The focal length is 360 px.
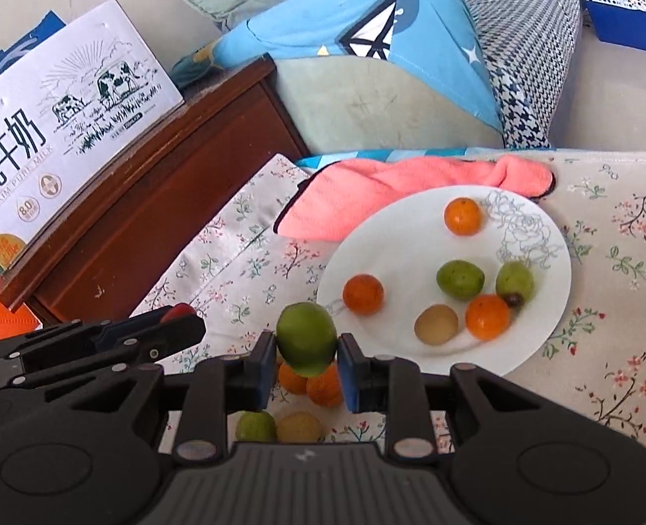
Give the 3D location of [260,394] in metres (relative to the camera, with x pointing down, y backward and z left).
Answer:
(0.036, -0.095, 0.017)

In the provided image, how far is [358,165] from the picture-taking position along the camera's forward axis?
434 millimetres

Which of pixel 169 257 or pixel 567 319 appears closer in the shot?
pixel 567 319

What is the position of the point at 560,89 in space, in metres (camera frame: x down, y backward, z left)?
(-0.405, -0.674, -0.572)

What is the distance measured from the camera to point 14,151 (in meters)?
0.319

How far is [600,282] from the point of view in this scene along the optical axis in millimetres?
214

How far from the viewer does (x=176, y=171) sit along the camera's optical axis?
439 millimetres

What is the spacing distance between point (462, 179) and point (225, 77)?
14.32 inches

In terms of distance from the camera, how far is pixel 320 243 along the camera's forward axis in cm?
39.6

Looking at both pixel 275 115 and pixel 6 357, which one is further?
pixel 275 115

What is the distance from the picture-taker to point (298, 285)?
0.360 meters

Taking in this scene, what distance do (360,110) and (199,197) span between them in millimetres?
248

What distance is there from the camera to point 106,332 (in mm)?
183

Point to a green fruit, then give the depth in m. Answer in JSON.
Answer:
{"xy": [307, 339], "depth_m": 0.139}

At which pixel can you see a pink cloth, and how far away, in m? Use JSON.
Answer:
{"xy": [409, 189], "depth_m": 0.362}

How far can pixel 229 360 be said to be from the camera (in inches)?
3.97

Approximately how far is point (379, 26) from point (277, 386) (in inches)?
15.13

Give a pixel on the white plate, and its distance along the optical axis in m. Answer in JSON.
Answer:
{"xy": [553, 239], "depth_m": 0.242}

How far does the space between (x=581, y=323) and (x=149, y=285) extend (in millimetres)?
463

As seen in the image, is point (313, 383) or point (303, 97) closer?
point (313, 383)
